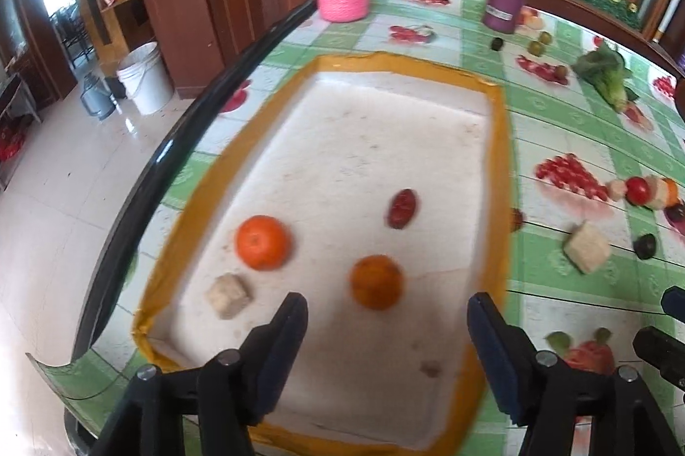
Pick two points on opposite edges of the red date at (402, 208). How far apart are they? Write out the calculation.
Physical size ≈ 2.9 cm
Endpoints: (396, 229), (409, 188)
Size in the image = √((409 − 396)² + (229 − 188)²) = 43 px
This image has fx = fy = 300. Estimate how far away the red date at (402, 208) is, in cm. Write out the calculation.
Distance = focal length × physical size ÷ size in the image = 300 × 2.9 ÷ 43 = 20.2 cm
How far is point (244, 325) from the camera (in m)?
0.165
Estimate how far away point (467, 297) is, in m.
0.184
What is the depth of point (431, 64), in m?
0.247
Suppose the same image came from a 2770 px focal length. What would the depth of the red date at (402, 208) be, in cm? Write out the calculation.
Distance = focal length × physical size ÷ size in the image = 2770 × 2.9 ÷ 43 = 186.8 cm
